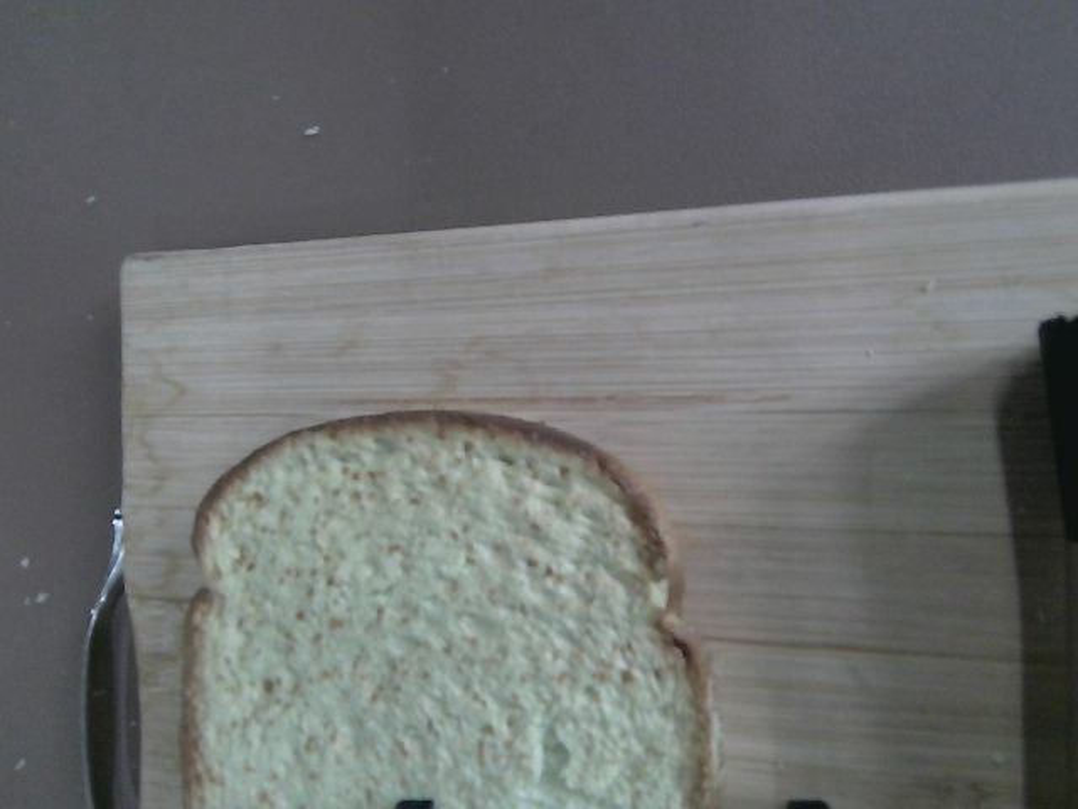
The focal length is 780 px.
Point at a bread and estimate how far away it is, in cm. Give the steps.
Pixel: (435, 616)
Endpoints: (191, 610), (676, 610)
Size in pixels = 676 - 191 = 485 px
Real size ≈ 10.3 cm
Depth = focal length · real size / size in pixels = 780 · 10.3 / 485 = 16.6 cm
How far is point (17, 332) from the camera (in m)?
0.23
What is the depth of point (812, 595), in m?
0.15
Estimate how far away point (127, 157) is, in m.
0.22
